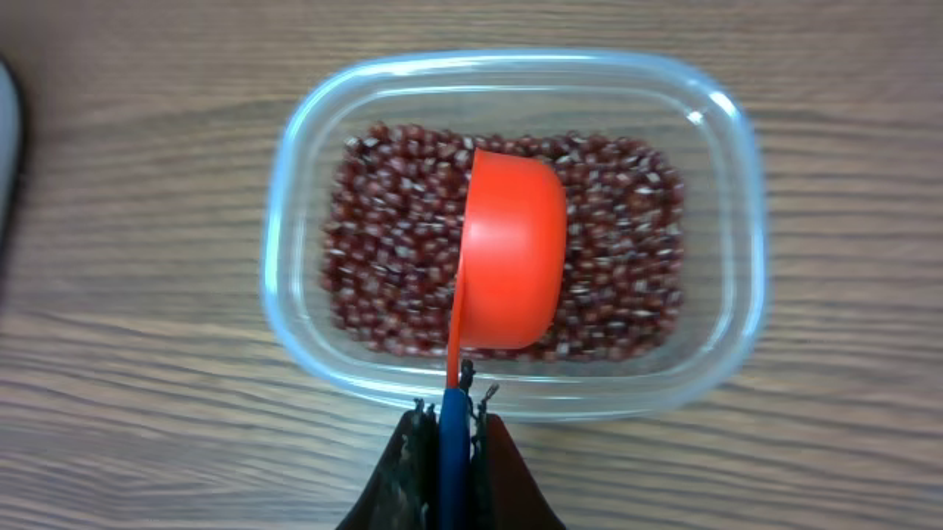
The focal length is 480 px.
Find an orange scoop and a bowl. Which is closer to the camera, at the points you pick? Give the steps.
Orange scoop: pixel (509, 277), depth ~ 12.4 cm
Bowl: pixel (538, 93), depth ~ 16.9 cm
Comparison: 12.4 < 16.9
Answer: orange scoop
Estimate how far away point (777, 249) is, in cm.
21.3
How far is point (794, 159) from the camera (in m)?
0.220
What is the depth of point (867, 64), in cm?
22.6
